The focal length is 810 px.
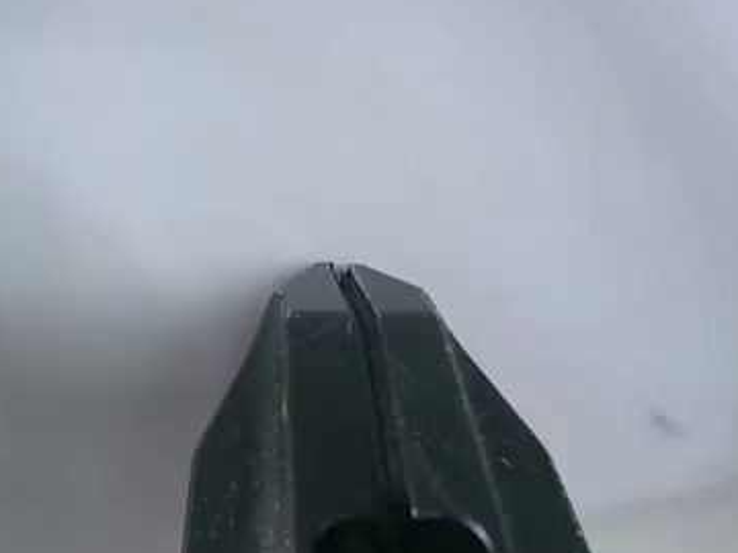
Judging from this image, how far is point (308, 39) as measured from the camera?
0.347ft

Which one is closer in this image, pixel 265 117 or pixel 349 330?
pixel 349 330

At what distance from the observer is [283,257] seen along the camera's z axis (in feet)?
0.333

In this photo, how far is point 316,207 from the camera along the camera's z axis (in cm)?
10.5

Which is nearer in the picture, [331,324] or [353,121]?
[331,324]

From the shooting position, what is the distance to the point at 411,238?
0.360ft

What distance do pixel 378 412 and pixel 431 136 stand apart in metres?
0.054

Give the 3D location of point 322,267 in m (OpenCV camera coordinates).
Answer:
(-0.006, -0.001, 0.100)

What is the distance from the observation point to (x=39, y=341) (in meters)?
0.090

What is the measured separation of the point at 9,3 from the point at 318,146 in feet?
0.139

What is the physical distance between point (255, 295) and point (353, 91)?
3.1cm

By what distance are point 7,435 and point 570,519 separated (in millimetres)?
61

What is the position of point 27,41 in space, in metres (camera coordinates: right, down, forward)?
(-0.041, -0.028, 0.093)

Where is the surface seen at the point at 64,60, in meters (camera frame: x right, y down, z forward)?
(-0.037, -0.026, 0.094)

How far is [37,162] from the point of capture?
0.303 ft

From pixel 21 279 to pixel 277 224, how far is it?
3.2 cm

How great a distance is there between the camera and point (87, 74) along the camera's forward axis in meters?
0.095

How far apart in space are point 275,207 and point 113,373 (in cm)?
2.9

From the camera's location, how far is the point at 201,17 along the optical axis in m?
0.100

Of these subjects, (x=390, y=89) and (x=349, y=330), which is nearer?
(x=349, y=330)

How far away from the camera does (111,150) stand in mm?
95
